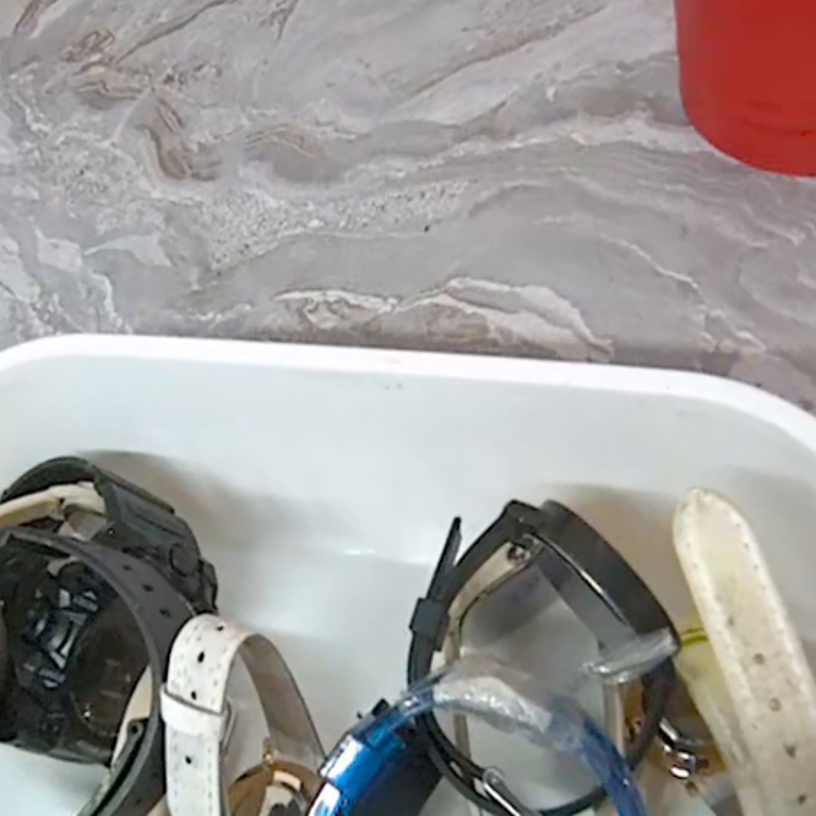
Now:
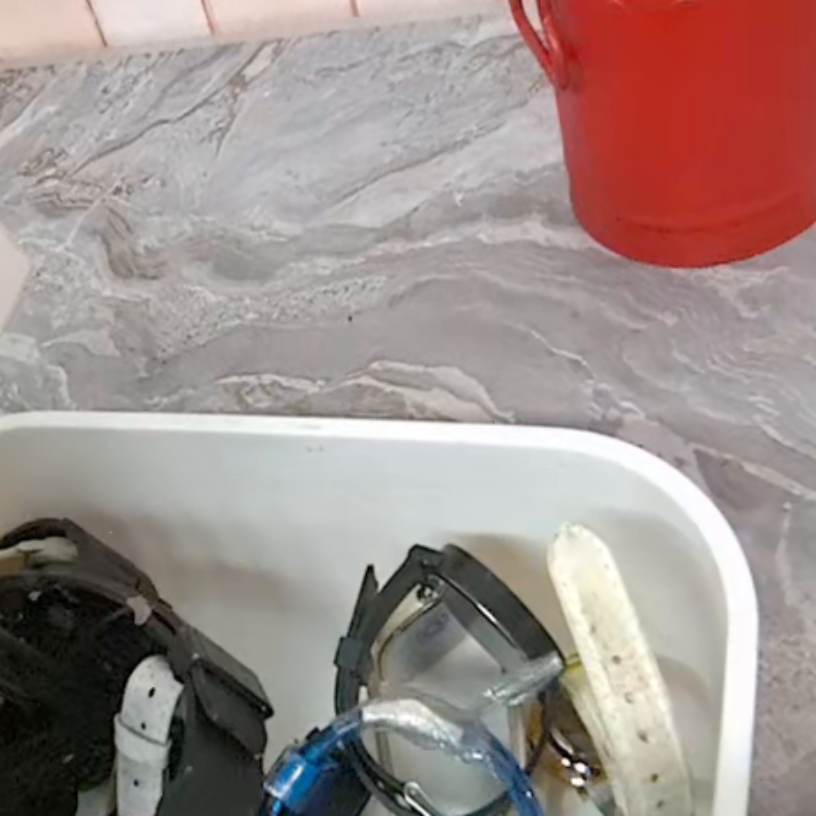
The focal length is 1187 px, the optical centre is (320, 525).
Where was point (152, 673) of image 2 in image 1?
[202, 635]
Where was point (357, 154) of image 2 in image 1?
[435, 41]
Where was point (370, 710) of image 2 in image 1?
[445, 686]
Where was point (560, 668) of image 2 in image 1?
[674, 648]
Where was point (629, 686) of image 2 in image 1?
[776, 690]
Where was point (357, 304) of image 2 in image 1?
[434, 212]
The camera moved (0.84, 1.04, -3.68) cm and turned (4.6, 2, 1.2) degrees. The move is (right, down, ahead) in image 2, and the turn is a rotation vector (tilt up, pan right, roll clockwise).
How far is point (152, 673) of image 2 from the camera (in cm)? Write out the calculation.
In image 1: (202, 635)
Lens distortion: small, but non-square pixels can throw off triangulation
Estimated depth ≈ 26.1 cm
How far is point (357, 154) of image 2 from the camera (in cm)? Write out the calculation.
In image 1: (435, 41)
Lens distortion: small, but non-square pixels can throw off triangulation
Estimated depth ≈ 48.5 cm
